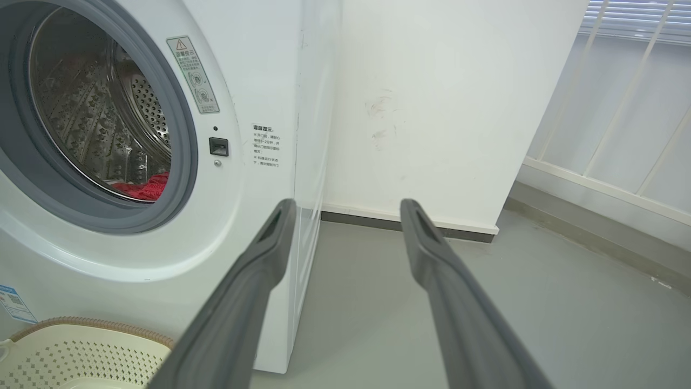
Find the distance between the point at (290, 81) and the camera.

27.7 centimeters.

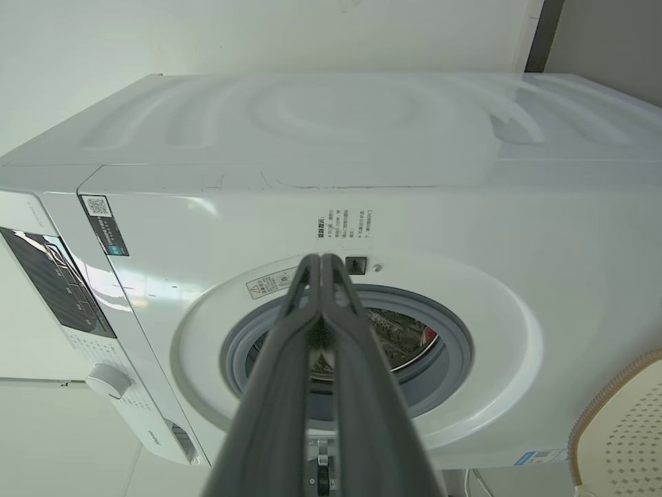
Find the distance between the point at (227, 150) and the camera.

34.7 centimeters.

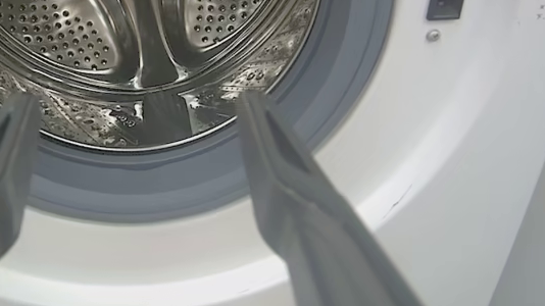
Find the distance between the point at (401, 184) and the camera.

43.2 centimeters.

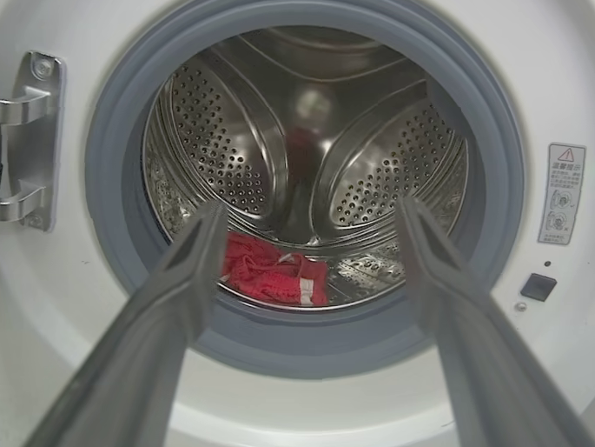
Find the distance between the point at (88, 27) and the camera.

29.4 centimeters.

